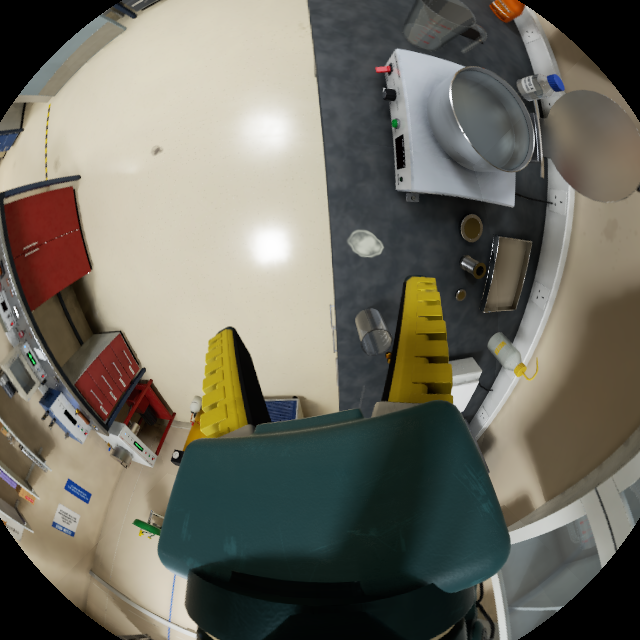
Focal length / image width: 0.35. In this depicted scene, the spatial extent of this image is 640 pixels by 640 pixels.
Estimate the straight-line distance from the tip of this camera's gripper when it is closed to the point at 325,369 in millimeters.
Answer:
1713

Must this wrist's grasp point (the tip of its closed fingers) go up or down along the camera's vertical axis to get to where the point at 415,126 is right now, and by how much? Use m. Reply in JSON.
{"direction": "up", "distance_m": 0.323}

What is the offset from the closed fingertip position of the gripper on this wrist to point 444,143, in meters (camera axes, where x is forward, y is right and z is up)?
(0.111, 0.204, 0.290)

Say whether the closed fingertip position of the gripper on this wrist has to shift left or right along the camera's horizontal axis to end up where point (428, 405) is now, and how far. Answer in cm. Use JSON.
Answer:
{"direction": "right", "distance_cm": 2.4}

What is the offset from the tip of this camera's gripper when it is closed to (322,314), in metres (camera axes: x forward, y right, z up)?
(1.400, 0.017, 0.038)

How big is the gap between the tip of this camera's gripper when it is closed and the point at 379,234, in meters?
0.382

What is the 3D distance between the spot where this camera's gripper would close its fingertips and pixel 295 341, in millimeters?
1533

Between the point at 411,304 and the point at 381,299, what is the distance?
0.448 metres

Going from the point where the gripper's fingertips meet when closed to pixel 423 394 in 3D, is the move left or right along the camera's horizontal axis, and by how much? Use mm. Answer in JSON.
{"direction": "right", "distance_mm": 29}

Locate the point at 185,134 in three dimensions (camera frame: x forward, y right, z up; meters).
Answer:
(0.870, -0.814, 1.122)

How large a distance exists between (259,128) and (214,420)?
4.655 ft

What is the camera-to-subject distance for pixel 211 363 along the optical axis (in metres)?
0.106

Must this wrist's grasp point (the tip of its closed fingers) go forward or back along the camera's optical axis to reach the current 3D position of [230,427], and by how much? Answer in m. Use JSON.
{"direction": "back", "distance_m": 0.072}

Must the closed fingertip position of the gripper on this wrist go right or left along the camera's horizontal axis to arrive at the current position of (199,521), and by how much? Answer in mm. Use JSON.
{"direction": "left", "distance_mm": 28}

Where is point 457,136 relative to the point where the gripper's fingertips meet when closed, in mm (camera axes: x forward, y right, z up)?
(70, 201, 269)

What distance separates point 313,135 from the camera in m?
0.953

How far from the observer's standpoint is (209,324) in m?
1.567

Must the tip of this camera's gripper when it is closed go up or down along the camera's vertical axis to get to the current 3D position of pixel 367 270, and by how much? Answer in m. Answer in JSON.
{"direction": "up", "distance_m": 0.112}

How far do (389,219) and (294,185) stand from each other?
910 millimetres

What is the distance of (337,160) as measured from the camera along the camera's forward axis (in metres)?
0.370
